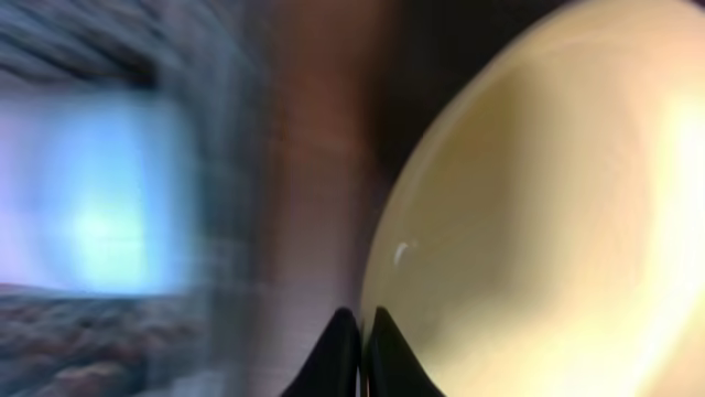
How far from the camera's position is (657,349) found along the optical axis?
15.3 centimetres

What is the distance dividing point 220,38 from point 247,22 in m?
0.02

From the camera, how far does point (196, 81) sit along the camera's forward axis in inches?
10.95

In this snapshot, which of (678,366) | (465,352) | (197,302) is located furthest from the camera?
(197,302)

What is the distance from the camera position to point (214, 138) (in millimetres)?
274

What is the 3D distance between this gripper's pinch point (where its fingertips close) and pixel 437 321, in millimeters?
31

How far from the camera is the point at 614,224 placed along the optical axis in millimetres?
134

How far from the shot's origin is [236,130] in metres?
0.28

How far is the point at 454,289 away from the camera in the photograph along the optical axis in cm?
11.2

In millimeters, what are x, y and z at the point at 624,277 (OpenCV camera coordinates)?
(107, 31, 141)

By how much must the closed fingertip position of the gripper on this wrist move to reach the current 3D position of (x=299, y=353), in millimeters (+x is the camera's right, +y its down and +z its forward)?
(-42, 84, 177)

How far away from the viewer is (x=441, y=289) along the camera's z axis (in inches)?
4.29

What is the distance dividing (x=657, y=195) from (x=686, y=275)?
0.04 m

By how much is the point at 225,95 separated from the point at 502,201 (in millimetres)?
235

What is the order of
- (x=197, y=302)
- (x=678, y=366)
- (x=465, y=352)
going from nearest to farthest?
(x=465, y=352) → (x=678, y=366) → (x=197, y=302)

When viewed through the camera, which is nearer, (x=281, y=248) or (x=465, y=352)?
(x=465, y=352)

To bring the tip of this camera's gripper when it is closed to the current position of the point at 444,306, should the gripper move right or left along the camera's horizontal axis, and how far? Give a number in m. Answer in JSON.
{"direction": "right", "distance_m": 0.029}

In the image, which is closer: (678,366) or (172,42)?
(678,366)

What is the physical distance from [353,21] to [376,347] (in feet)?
0.92

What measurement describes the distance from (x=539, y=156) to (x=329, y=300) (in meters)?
0.20

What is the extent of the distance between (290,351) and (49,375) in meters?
0.18

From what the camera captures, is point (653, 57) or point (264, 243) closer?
point (653, 57)

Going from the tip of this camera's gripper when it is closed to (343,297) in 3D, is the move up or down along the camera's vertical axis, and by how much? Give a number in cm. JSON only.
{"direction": "down", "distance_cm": 4.1}

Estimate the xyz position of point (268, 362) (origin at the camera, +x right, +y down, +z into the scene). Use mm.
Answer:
(-66, 124, 272)

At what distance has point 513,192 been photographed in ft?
0.39

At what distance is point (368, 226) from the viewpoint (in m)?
0.27

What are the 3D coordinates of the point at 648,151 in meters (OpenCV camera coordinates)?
(0.110, -0.018, 0.133)
